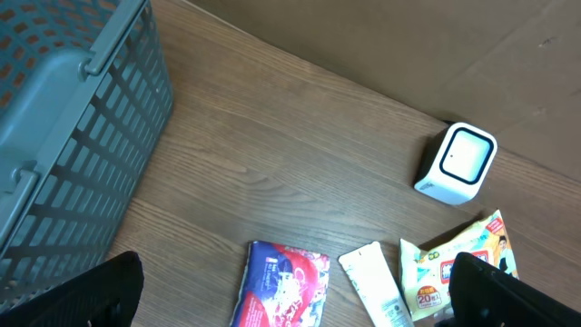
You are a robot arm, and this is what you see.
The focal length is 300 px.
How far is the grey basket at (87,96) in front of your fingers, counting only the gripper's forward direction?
Around 17.9 centimetres to go.
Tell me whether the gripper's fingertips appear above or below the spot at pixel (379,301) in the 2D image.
The gripper's fingertips appear above the spot at pixel (379,301) in the 2D image.
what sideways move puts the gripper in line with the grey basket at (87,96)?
Close to 17.4 centimetres to the left.
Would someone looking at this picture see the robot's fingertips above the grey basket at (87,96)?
No.
